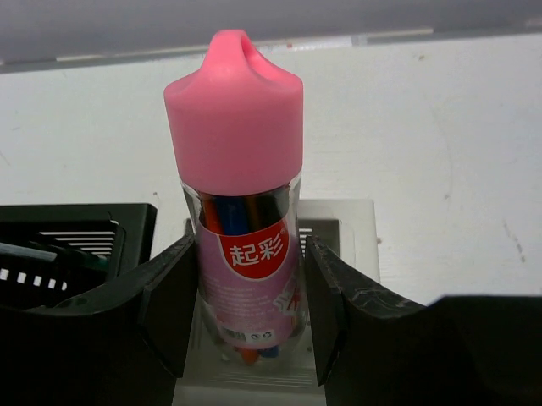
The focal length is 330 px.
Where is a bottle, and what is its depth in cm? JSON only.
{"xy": [235, 110], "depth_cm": 9.0}
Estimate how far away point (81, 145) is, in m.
0.351
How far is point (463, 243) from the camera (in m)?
0.271
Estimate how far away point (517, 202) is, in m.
0.279
